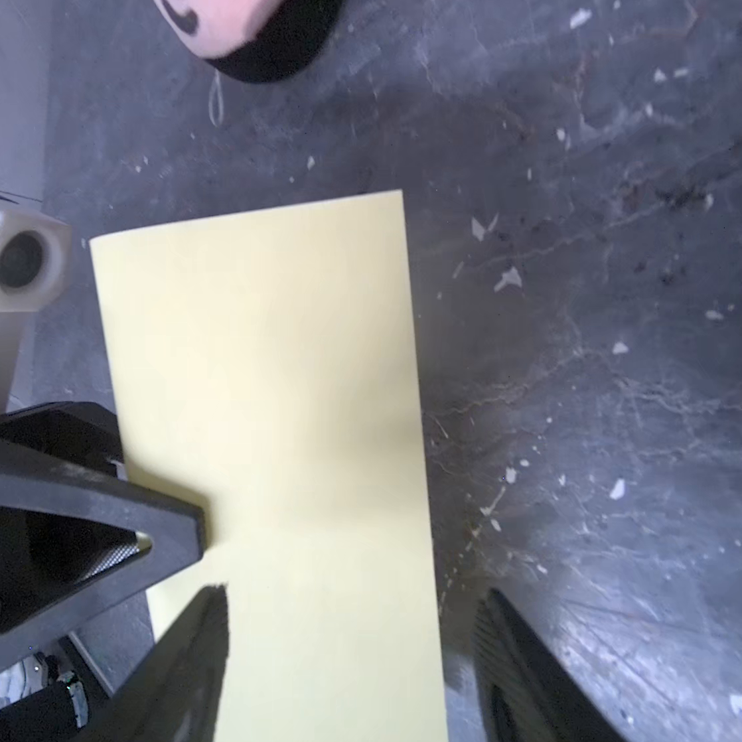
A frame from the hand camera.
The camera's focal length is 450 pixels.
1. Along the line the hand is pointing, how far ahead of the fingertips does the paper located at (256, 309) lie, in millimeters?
57
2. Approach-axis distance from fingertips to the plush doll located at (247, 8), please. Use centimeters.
16.9
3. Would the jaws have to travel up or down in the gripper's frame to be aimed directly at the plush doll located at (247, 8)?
up
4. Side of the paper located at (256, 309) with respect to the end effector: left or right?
left
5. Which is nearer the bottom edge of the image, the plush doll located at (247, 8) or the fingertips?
the fingertips
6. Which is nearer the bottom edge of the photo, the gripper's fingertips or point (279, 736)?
point (279, 736)
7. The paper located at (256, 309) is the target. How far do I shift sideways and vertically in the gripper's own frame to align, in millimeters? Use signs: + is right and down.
[-26, -41]
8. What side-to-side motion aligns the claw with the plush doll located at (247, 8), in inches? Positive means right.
-1.6
